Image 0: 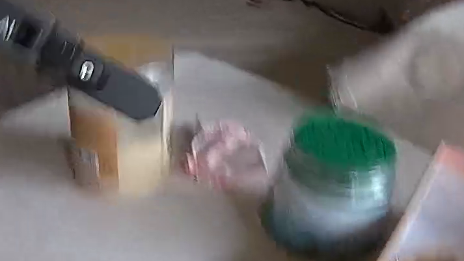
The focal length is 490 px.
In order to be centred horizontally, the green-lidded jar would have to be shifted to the left.
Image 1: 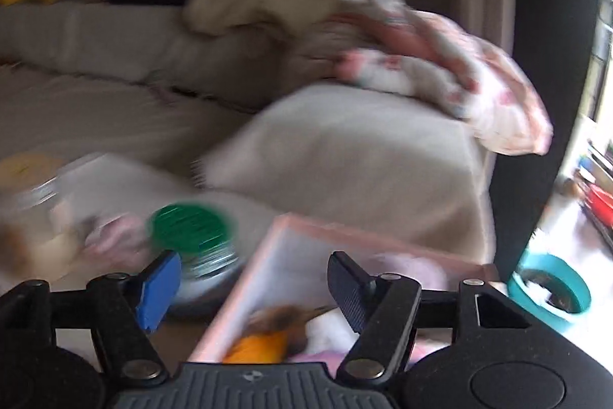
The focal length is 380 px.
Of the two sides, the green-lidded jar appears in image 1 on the left.
